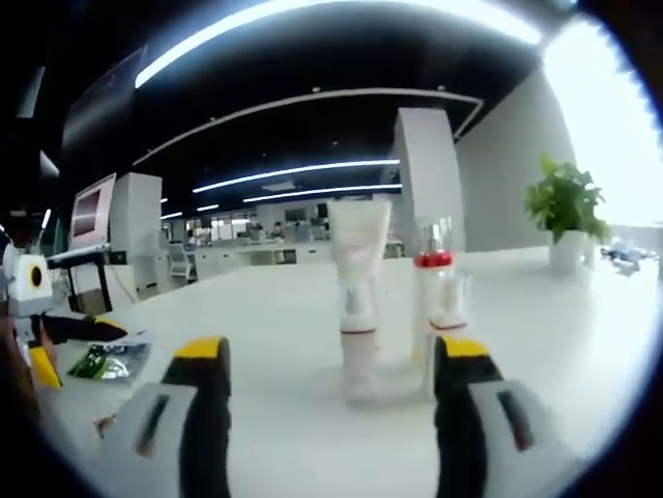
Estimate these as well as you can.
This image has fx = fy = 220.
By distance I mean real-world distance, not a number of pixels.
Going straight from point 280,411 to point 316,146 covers 4.25 metres.
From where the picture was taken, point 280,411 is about 0.15 metres away.
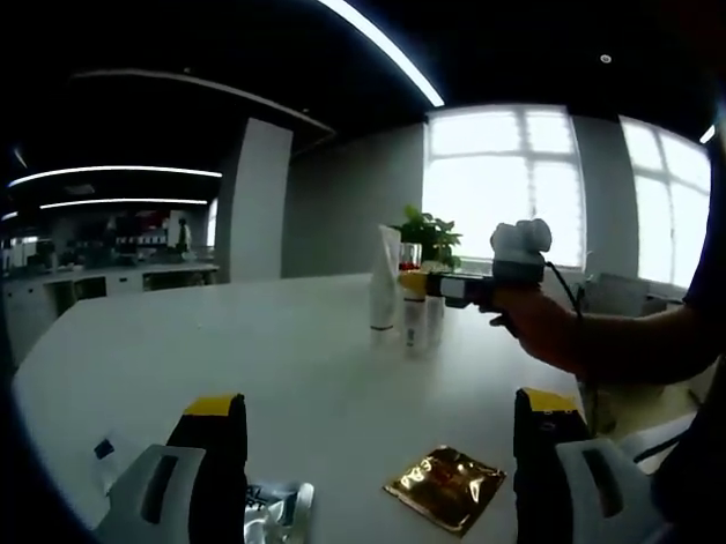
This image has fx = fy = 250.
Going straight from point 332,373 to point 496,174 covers 2.49 metres.
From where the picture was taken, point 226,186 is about 2.55 metres away.
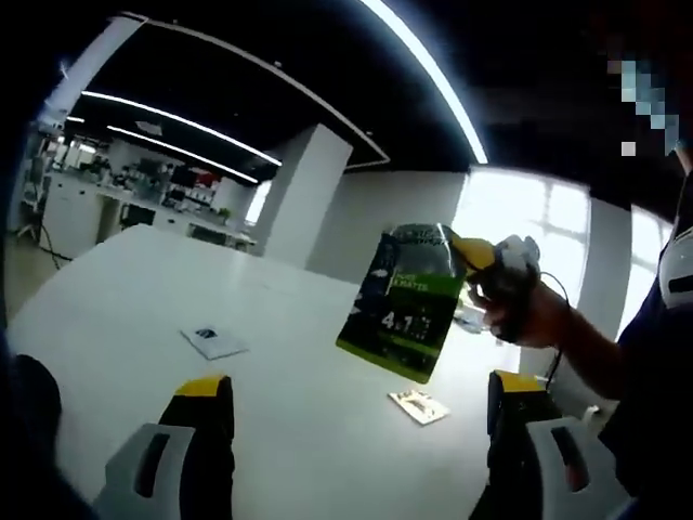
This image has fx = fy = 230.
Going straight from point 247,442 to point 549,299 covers 0.33 metres.
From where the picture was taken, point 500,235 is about 2.21 metres away.
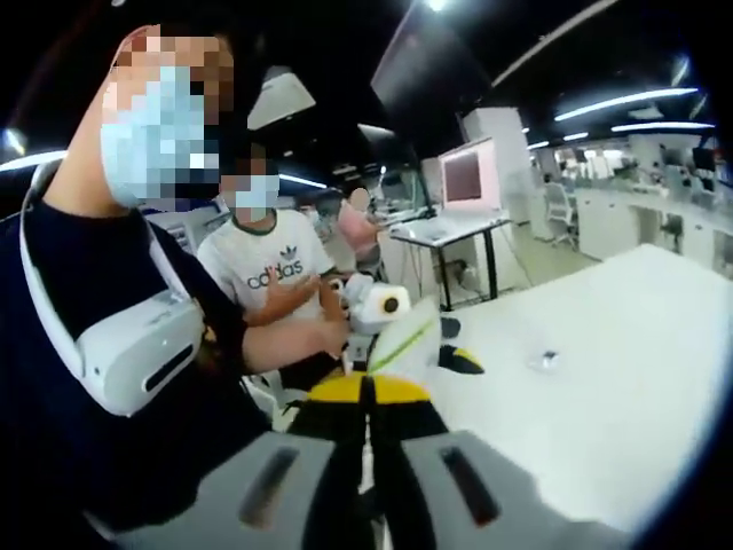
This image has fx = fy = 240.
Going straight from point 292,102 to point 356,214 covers 1.55 metres.
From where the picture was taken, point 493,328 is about 0.44 metres away.
